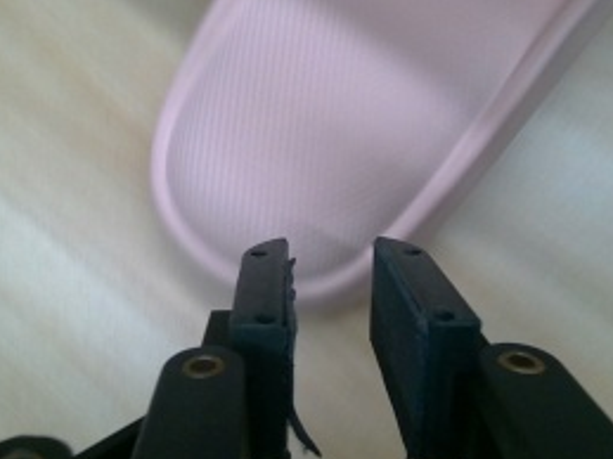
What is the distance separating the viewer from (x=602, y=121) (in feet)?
0.543

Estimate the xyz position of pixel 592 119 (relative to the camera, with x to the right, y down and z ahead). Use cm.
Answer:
(9.0, -3.5, 16.6)

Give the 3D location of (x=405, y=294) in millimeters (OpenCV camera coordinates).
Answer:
(16, 11, 85)

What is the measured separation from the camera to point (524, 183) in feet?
0.537

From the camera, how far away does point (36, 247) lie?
0.165 meters

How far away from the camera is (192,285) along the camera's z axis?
162mm

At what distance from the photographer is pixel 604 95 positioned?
0.547 ft

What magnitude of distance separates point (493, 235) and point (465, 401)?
9.5 cm

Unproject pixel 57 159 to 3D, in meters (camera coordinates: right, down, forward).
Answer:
(-0.083, -0.023, 0.168)

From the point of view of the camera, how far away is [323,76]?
0.170 metres

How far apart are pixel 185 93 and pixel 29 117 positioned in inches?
2.12

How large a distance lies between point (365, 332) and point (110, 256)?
0.280 ft

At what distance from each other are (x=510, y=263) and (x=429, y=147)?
4.4 cm

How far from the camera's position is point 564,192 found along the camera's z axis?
163mm

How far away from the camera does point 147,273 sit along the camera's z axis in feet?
0.535

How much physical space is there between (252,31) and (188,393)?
138 millimetres

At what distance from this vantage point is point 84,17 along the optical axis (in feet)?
0.571

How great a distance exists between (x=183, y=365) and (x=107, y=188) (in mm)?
112
